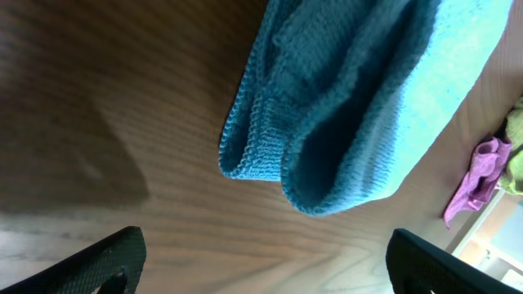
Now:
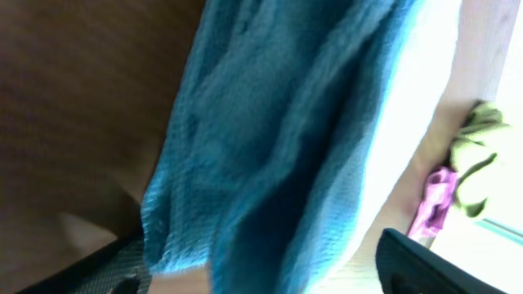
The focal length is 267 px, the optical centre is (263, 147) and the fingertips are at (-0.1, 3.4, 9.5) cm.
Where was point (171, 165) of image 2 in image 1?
[246, 97]
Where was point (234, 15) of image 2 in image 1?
out of view
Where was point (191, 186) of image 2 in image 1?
[264, 109]
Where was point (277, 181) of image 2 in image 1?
[338, 104]
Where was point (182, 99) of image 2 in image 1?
[258, 40]
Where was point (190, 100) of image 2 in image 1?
[268, 40]
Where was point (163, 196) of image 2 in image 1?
[238, 125]
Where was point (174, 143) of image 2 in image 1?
[250, 78]
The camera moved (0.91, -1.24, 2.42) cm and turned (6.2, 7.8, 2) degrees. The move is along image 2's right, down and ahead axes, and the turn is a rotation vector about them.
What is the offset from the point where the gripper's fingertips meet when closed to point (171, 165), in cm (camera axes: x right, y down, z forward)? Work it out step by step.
In image 1: (246, 97)
Lens distortion: small
With the camera's turn undone = (246, 97) rotated by (-6.2, -7.8, -2) degrees = (208, 127)
Shift in y = 127 - 165 = -38 px
Pixels from centre = 127 - 147 = -20 px
Depth = (focal length · move down - pixels from centre · move ahead) / shift = (267 · (-1.24) - (-20) · 2.42) / (-38) = (-331.08 - (-48.4)) / (-38) = -282.68 / (-38) = 7.4 cm
Right of the camera = (x - centre x) · depth / focal length = (171 - 263) · 7.4 / 267 = -2.5 cm
Down from the camera = (y - centre y) · depth / focal length = (165 - 147) · 7.4 / 267 = 0.5 cm
Offset = (right, down, depth) - fingertips = (-2.5, 0.5, 7.4) - (-0.1, 3.4, 9.5) = (-2.4, -2.9, -2.1) cm
Is that point where the fingertips would close? no
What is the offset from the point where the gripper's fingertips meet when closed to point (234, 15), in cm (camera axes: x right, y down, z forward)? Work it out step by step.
In image 1: out of view, so can't triangulate
Depth by eye ≈ 7.6 cm
Right of the camera = (x - centre x) · depth / focal length = (234 - 263) · 7.6 / 267 = -0.8 cm
Down from the camera = (y - centre y) · depth / focal length = (15 - 147) · 7.6 / 267 = -3.8 cm
Offset = (right, down, depth) - fingertips = (-0.8, -3.8, 7.6) - (-0.1, 3.4, 9.5) = (-0.7, -7.2, -1.9) cm
Is that point where the fingertips would close? no
